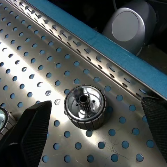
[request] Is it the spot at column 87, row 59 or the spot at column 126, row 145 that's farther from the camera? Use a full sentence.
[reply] For the spot at column 87, row 59 versus the spot at column 126, row 145, the deeper object is the spot at column 87, row 59.
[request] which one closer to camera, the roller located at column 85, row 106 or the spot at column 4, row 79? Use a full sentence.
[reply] From the camera's viewpoint, the closer of the roller located at column 85, row 106 and the spot at column 4, row 79 is the roller located at column 85, row 106.
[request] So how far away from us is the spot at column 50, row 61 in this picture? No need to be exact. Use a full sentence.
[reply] The depth of the spot at column 50, row 61 is 7 inches.
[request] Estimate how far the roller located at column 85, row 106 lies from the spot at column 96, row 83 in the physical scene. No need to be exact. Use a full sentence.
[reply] The real-world distance between the spot at column 96, row 83 and the roller located at column 85, row 106 is approximately 2 inches.
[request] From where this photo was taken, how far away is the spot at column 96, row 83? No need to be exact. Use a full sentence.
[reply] The depth of the spot at column 96, row 83 is 6 inches.
